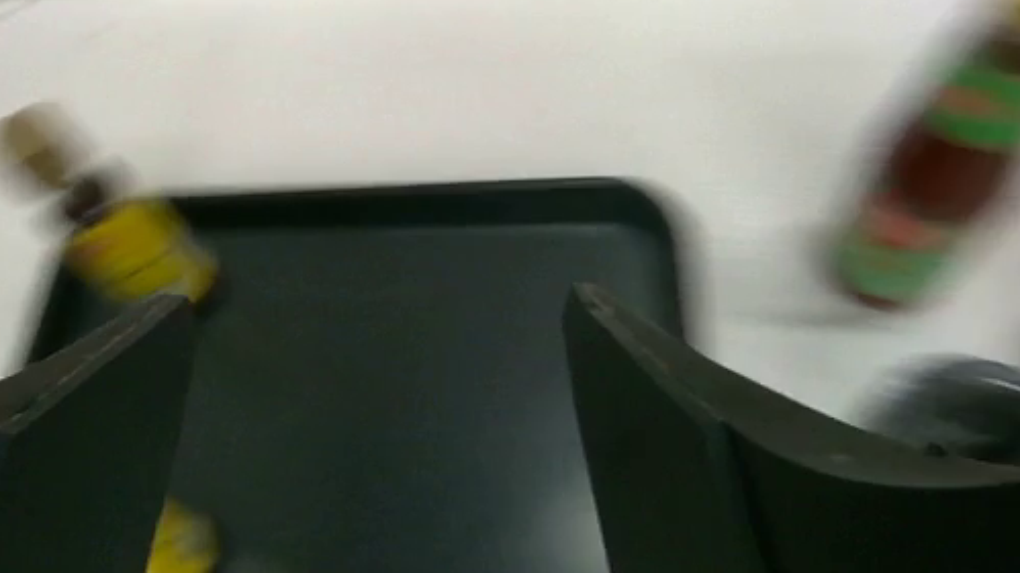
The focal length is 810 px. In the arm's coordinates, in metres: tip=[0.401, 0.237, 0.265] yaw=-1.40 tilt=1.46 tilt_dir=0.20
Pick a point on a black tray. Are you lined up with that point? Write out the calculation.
Black tray: pixel (381, 451)
Spot straight below the gripper: (512, 553)
Gap right in the image ≈ -0.059 m
Gap up in the image ≈ 0.048 m
Image right, in the arm's axes = (cos(yaw), sin(yaw)) = (cos(-1.40), sin(-1.40)) = (0.170, -0.985)
Image up, in the arm's axes = (-sin(yaw), cos(yaw)) = (0.985, 0.170)
Move = gap right × image right + gap up × image up = -0.059 × (0.170, -0.985) + 0.048 × (0.985, 0.170) = (0.037, 0.066) m
Goal = tip + move = (0.401, 0.237) + (0.037, 0.066) = (0.438, 0.303) m
Distance to move = √(0.037² + 0.066²) = 0.076 m
Lined up (within 0.02 m)? 0.076 ≥ 0.02, so no
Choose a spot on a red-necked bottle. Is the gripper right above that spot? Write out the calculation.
Red-necked bottle: pixel (957, 154)
Spot straight below the gripper: (512, 553)
Gap right in the image ≈ 0.175 m
Gap up in the image ≈ 0.100 m
Image right, in the arm's axes = (cos(yaw), sin(yaw)) = (cos(-1.40), sin(-1.40)) = (0.170, -0.985)
Image up, in the arm's axes = (-sin(yaw), cos(yaw)) = (0.985, 0.170)
Move = gap right × image right + gap up × image up = 0.175 × (0.170, -0.985) + 0.100 × (0.985, 0.170) = (0.128, -0.155) m
Goal = tip + move = (0.401, 0.237) + (0.128, -0.155) = (0.529, 0.082) m
Distance to move = √(0.128² + (-0.155)²) = 0.201 m
Lined up (within 0.02 m)? 0.201 ≥ 0.02, so no
